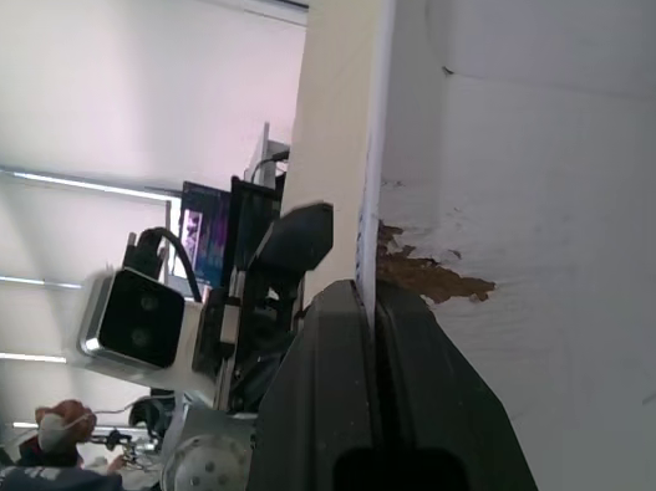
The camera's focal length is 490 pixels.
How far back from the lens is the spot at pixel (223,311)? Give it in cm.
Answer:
24.5 cm
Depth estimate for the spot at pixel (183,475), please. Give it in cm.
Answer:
29.0 cm
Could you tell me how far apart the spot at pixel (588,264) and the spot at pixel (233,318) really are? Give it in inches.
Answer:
6.5 in
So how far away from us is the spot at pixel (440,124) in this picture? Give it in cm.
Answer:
13.3 cm
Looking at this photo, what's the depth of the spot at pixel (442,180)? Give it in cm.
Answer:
12.9 cm
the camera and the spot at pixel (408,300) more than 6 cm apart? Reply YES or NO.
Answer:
YES
